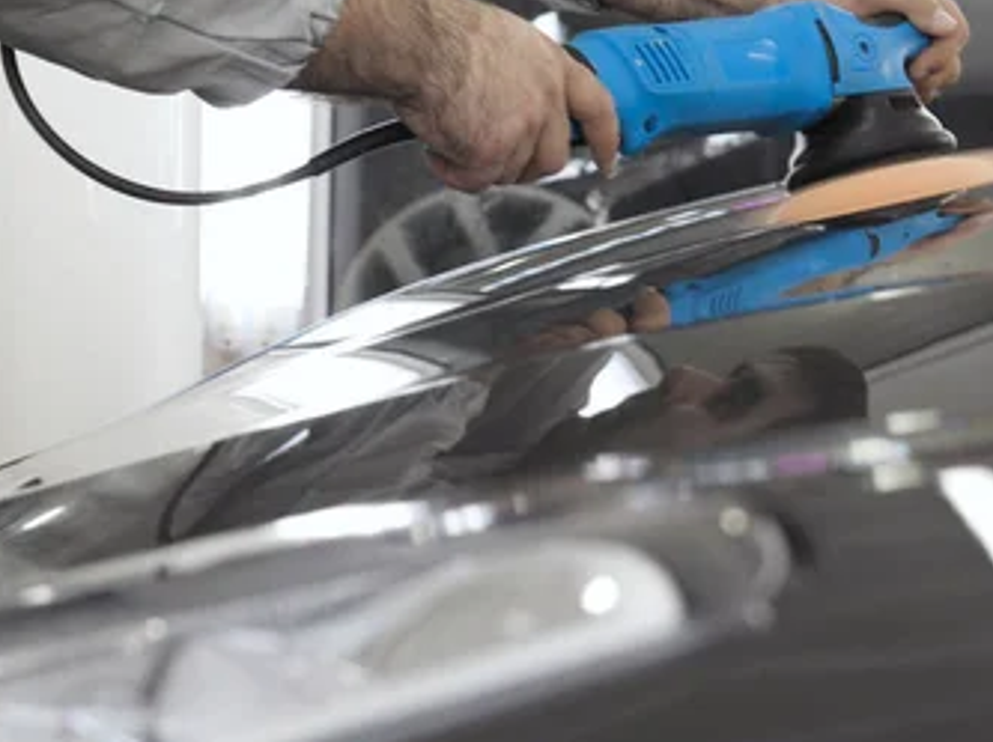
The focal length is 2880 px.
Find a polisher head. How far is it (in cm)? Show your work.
Location: (869, 138)
Endpoints: (794, 159), (934, 117)
Size in the image = √((934 − 794)² + (159 − 117)²) = 146 px
Actual size ≈ 9.5 cm
Distance = focal length × actual size / size in the image = 2880 × 9.5 / 146 = 187.4 cm
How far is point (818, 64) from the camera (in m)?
1.86
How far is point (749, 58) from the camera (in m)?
1.84
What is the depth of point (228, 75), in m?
1.71
